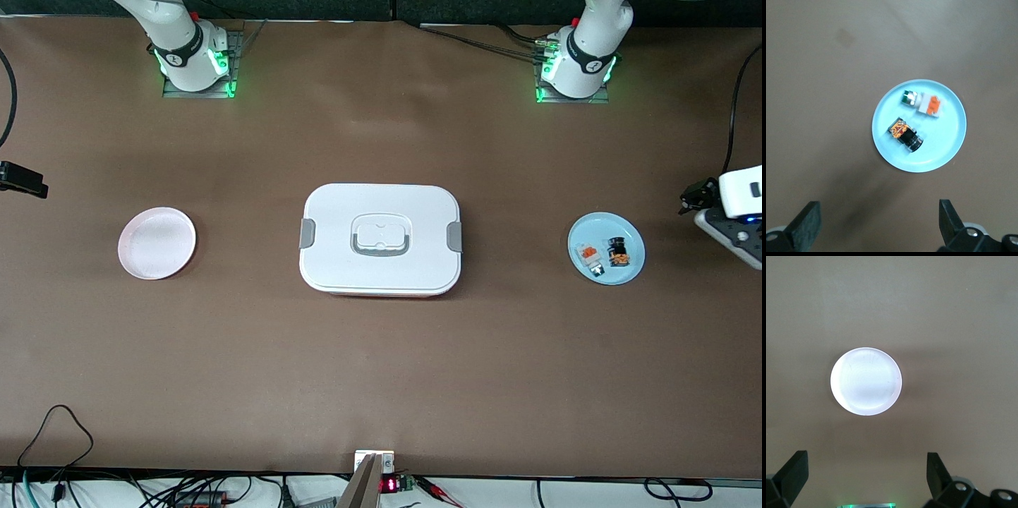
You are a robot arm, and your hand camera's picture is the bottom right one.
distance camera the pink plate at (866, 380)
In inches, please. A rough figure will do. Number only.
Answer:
21
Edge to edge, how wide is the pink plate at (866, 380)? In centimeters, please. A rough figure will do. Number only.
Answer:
19
